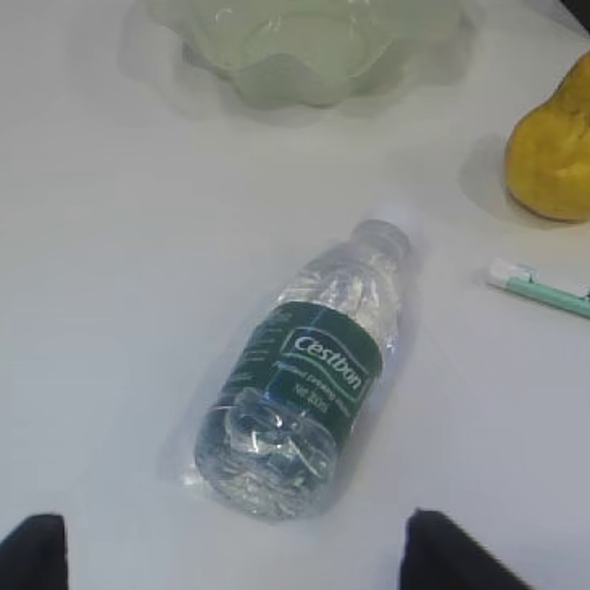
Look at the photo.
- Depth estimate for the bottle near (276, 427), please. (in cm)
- 32.6 centimeters
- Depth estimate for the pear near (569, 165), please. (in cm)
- 42.2 centimeters
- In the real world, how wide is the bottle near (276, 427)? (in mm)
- 57 millimeters
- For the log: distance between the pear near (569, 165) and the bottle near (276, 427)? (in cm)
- 22.9 centimeters
